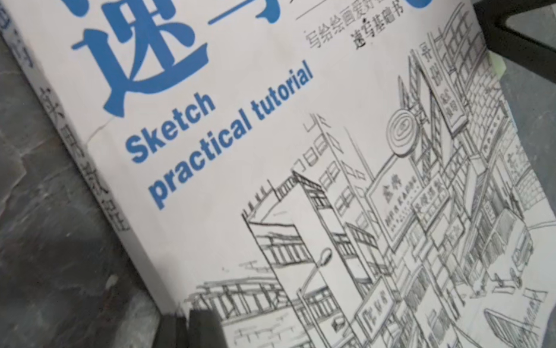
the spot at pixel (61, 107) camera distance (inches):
4
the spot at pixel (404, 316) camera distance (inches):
7
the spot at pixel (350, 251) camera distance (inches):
6
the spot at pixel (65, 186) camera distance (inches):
4
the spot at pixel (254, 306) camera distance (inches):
5
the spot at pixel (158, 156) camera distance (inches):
4
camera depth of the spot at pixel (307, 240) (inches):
6
